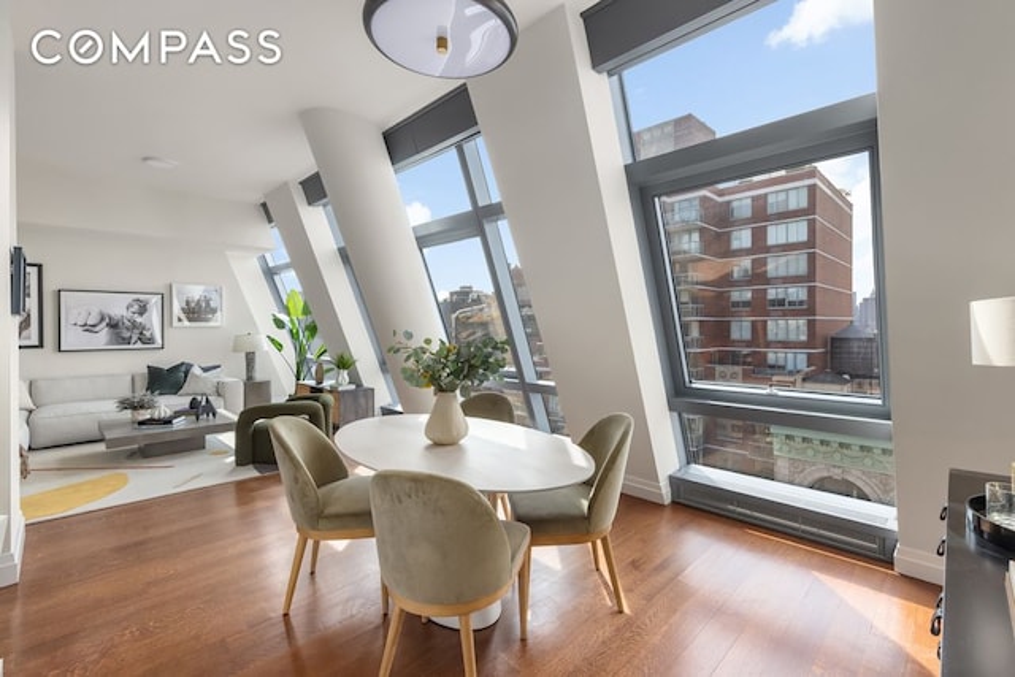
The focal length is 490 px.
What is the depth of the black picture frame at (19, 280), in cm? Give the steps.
Edge pixels: (18, 245), (18, 316)
Physical size ≈ 40.4 cm
Size in pixels = 316 − 245 = 71 px
Distance from the camera = focal length × physical size ÷ size in pixels = 490 × 40.4 ÷ 71 = 278.8 cm
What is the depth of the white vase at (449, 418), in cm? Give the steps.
Edge pixels: (446, 391), (446, 445)
Physical size ≈ 27.1 cm
Size in pixels = 445 − 391 = 54 px
Distance from the camera = focal length × physical size ÷ size in pixels = 490 × 27.1 ÷ 54 = 245.9 cm
